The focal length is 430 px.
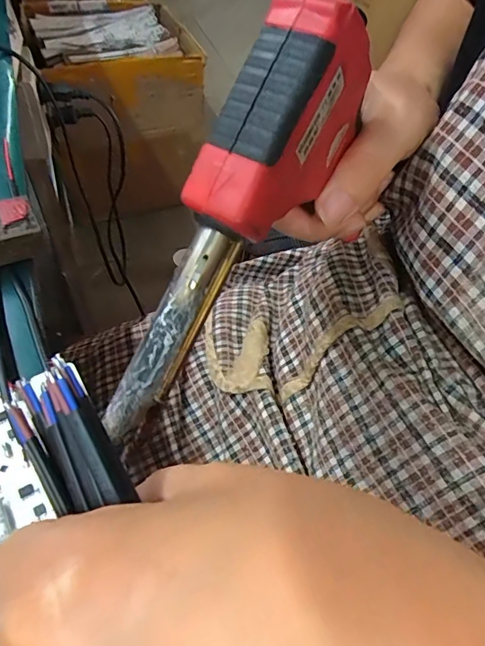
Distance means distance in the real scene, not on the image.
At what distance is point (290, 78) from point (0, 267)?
182 millimetres

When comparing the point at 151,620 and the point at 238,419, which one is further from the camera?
the point at 238,419

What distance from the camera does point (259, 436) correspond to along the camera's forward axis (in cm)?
27.1

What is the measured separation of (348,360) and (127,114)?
1.030 metres

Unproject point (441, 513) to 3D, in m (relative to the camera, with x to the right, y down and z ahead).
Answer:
(0.088, 0.084, 0.192)

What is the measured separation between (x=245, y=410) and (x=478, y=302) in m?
0.155

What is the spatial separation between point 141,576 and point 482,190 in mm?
173

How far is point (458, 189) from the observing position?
17.3 cm

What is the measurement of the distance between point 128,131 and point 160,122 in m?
0.088

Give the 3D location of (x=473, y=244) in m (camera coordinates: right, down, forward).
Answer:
(0.095, -0.032, 0.173)

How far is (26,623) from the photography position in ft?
0.249

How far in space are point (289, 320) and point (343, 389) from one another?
7.3cm

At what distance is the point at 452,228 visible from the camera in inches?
7.03

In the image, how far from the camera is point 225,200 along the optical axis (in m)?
0.134

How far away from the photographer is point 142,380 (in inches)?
5.90

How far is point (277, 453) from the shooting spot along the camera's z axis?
247 millimetres

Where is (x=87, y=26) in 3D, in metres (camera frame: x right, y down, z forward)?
(-0.382, -0.731, 1.017)

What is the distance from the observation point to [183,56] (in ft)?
3.317

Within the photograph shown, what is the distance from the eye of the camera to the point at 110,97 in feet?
3.298

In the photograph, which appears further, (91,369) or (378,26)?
(378,26)

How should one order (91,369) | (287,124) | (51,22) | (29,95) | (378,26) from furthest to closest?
(378,26), (51,22), (29,95), (91,369), (287,124)

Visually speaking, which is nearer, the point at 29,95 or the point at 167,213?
the point at 29,95

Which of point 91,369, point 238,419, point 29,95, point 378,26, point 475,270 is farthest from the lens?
point 378,26
